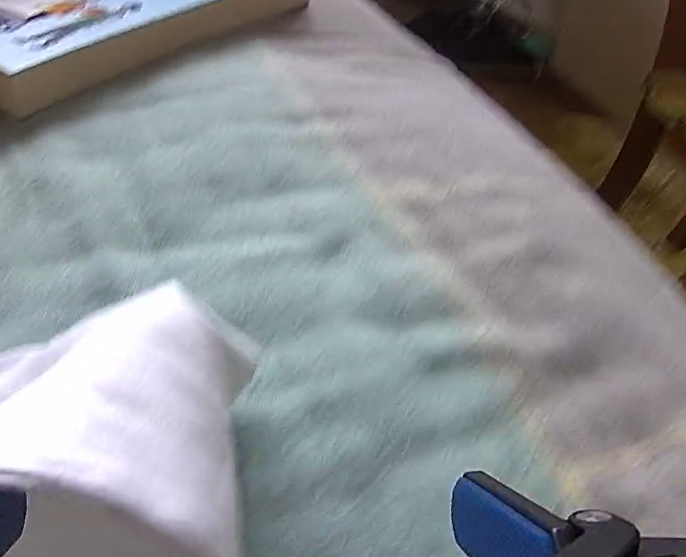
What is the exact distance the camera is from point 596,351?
0.827 ft

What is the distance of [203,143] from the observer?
1.025ft

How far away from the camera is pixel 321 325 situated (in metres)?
0.23

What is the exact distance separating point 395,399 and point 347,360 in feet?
0.07

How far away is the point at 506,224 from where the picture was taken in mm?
301

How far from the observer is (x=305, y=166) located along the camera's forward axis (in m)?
0.31

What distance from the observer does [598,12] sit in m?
1.36

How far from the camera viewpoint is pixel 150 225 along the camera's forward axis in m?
0.26

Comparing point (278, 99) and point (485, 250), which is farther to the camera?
point (278, 99)

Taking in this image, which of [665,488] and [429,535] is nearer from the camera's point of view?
[429,535]

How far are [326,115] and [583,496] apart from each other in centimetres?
23.3

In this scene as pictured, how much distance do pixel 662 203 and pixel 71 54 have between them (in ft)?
3.94

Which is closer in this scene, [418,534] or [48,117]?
[418,534]

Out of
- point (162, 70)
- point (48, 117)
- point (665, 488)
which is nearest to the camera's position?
point (665, 488)

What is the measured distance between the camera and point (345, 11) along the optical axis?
479 millimetres

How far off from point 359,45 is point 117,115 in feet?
0.60

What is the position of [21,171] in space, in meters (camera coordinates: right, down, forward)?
(-0.147, -0.052, 0.280)

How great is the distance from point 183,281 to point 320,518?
0.348 ft

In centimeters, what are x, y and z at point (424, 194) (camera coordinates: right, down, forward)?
(3.8, -3.9, 30.6)

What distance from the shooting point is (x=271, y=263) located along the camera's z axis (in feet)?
0.84

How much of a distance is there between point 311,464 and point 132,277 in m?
0.10

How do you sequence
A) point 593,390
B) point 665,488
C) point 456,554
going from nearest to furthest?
point 456,554
point 665,488
point 593,390

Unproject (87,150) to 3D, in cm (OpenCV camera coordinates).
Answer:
(-12.0, -6.3, 29.7)
